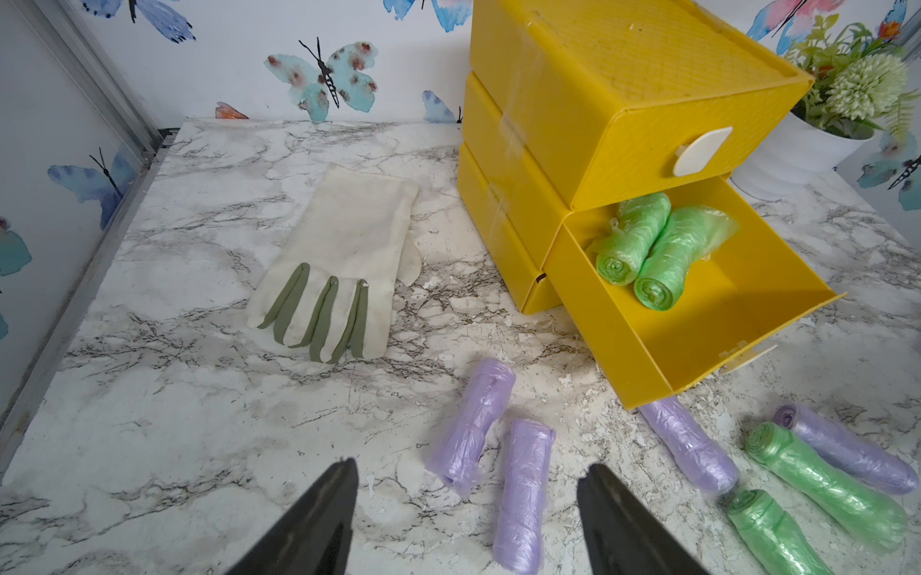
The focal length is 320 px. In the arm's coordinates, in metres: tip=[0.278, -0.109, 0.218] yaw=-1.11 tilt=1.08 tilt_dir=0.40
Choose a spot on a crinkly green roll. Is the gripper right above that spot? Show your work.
Crinkly green roll: pixel (638, 224)
Going straight down, the gripper lands at: (434, 511)
Gap right in the picture ~ 0.167 m
Gap up in the picture ~ 0.201 m
Picture right, in the arm's axes = (cos(yaw), sin(yaw)) = (cos(-1.11), sin(-1.11)) = (0.445, -0.896)
Picture up, in the arm's axes = (-sin(yaw), cos(yaw)) = (0.896, 0.445)
Move = gap right * picture right + gap up * picture up = 0.167 * (0.445, -0.896) + 0.201 * (0.896, 0.445) = (0.254, -0.060) m
New position = tip + move = (0.278, -0.109) + (0.254, -0.060) = (0.532, -0.169) m
Length of the move = sqrt(0.254**2 + (-0.060)**2) = 0.261 m
Lined up (within 0.02 m)? 0.261 >= 0.02, so no
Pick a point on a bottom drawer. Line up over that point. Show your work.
Bottom drawer: pixel (753, 288)
Going straight down, the gripper lands at: (434, 511)
Gap right in the picture ~ 0.292 m
Gap up in the picture ~ 0.167 m
Picture right, in the arm's axes = (cos(yaw), sin(yaw)) = (cos(-1.11), sin(-1.11)) = (0.445, -0.896)
Picture up, in the arm's axes = (-sin(yaw), cos(yaw)) = (0.896, 0.445)
Move = gap right * picture right + gap up * picture up = 0.292 * (0.445, -0.896) + 0.167 * (0.896, 0.445) = (0.280, -0.187) m
New position = tip + move = (0.278, -0.109) + (0.280, -0.187) = (0.558, -0.296) m
Length of the move = sqrt(0.280**2 + (-0.187)**2) = 0.337 m
Lined up to begin with (within 0.02 m)? 0.337 >= 0.02, so no
